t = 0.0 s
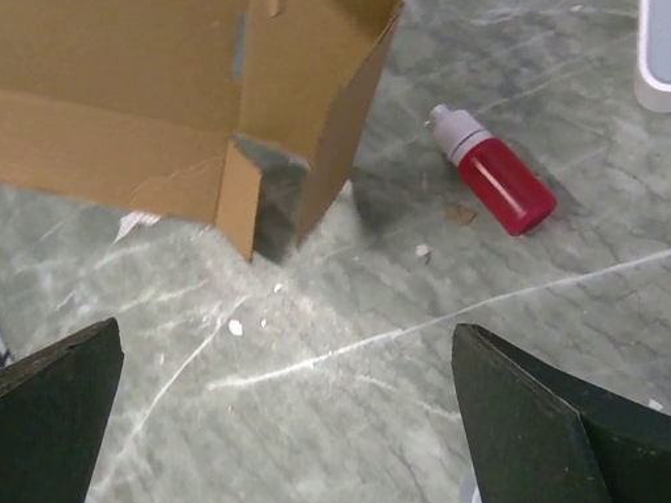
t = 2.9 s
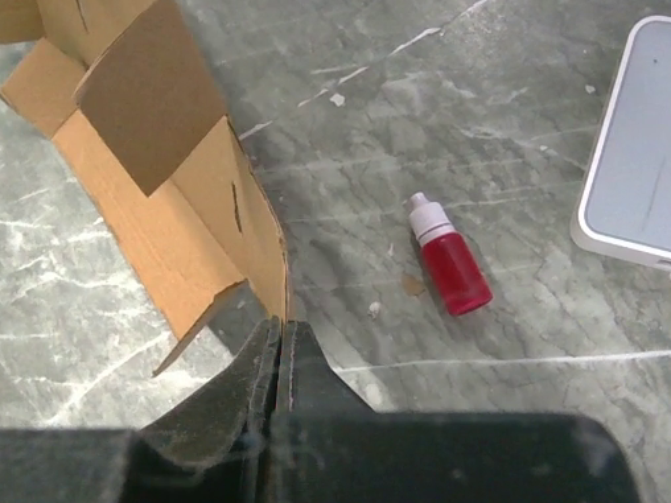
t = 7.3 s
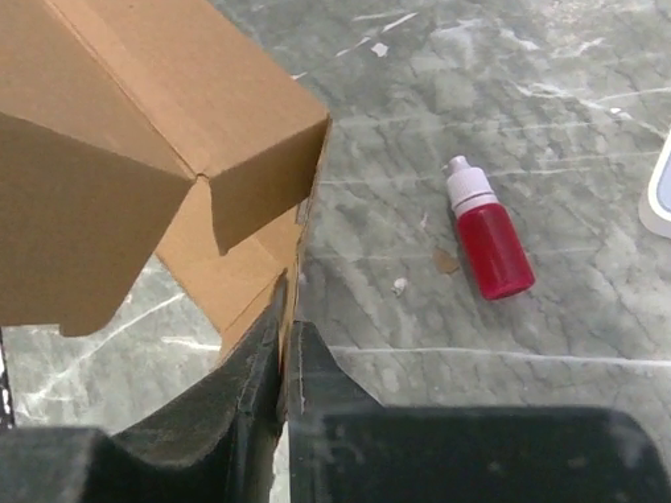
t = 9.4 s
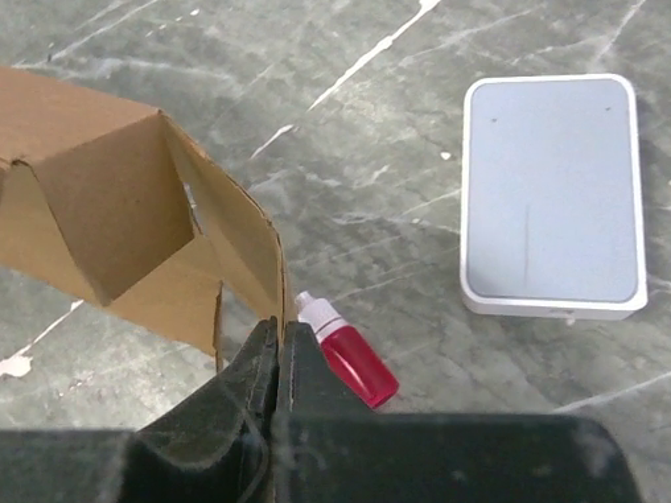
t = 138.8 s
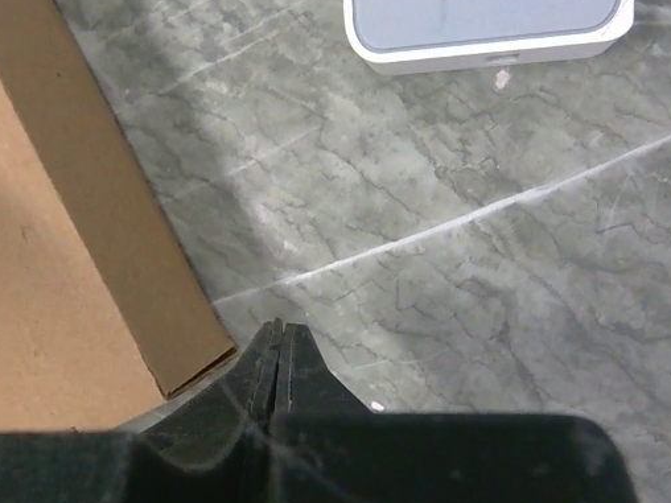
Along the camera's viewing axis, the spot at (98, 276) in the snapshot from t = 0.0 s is 31 cm out.
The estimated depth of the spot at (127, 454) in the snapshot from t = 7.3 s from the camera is 4 cm.
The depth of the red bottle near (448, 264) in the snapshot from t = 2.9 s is 26 cm.
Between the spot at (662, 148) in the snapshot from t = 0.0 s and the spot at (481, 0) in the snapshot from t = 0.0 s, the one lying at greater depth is the spot at (481, 0) in the snapshot from t = 0.0 s.
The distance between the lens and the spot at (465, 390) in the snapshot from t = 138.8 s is 18 cm.
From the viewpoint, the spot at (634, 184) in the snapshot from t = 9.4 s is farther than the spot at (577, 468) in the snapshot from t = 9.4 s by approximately 20 cm.
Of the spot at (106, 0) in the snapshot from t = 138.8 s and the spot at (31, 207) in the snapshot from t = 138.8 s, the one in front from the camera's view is the spot at (31, 207) in the snapshot from t = 138.8 s.
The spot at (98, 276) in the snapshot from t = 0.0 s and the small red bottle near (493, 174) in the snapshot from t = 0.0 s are 21 cm apart.
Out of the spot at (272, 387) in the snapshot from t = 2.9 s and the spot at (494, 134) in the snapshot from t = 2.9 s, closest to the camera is the spot at (272, 387) in the snapshot from t = 2.9 s.
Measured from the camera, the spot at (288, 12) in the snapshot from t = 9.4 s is 32 cm away.
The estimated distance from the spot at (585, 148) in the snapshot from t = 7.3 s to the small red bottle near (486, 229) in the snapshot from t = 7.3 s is 5 cm.
